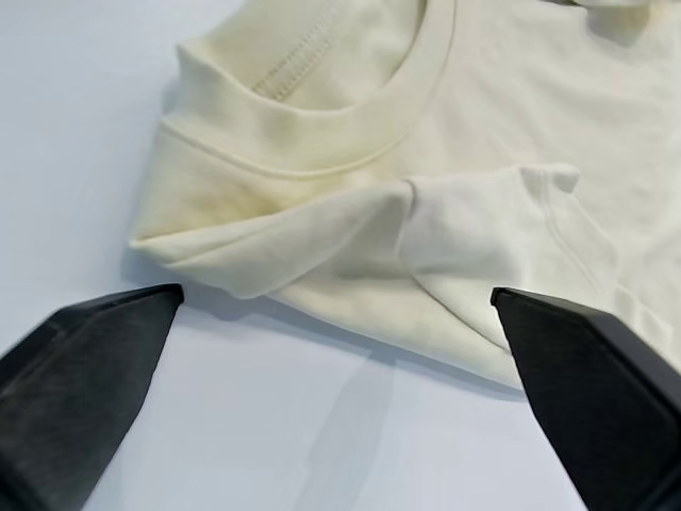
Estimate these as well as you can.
How far away from the viewer does the surface at x=352, y=93 sit?
(a) 0.113 metres
(b) 0.242 metres
=> a
The surface at x=198, y=482: more than 0.04 metres from the lens or not?
(a) Yes
(b) No
=> a
What is the depth value of the surface at x=270, y=55?
(a) 0.048 metres
(b) 0.100 metres
=> b
Of the two, the surface at x=352, y=374 and the surface at x=168, y=205, which is closest to the camera?
(a) the surface at x=168, y=205
(b) the surface at x=352, y=374
=> a
Checking: how far is the surface at x=433, y=225 from my camera right now?
(a) 0.105 metres
(b) 0.231 metres
=> a
How far do you reckon the surface at x=198, y=482 is from the surface at x=352, y=374?
(a) 0.060 metres
(b) 0.256 metres
(c) 0.124 metres
(d) 0.530 metres
=> a
Give the 3D distance separating the surface at x=247, y=86 and the surface at x=168, y=205.
(a) 0.010 metres
(b) 0.021 metres
(c) 0.046 metres
(d) 0.100 metres
=> c
